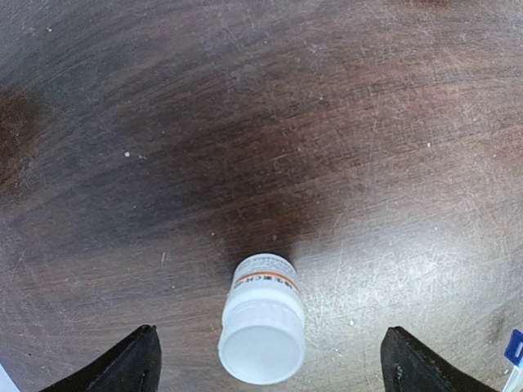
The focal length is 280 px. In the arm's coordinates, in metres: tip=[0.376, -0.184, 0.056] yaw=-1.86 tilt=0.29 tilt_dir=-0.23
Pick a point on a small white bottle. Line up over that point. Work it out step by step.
Small white bottle: pixel (262, 339)
Where the gripper would land: (271, 346)
Offset right in the image ≈ -0.002 m
Offset up in the image ≈ 0.011 m
Image right, in the arm's axes = (cos(yaw), sin(yaw)) = (cos(-1.86), sin(-1.86)) = (-0.285, -0.958)
Image up, in the arm's axes = (-sin(yaw), cos(yaw)) = (0.958, -0.285)
Move = offset right × image right + offset up × image up = -0.002 × (-0.285, -0.958) + 0.011 × (0.958, -0.285) = (0.011, -0.001) m
Goal = tip + move = (0.376, -0.184) + (0.011, -0.001) = (0.387, -0.185) m
Distance to move = √(0.011² + (-0.001)²) = 0.011 m
Lined up to begin with (within 0.02 m)? 0.011 < 0.02, so yes
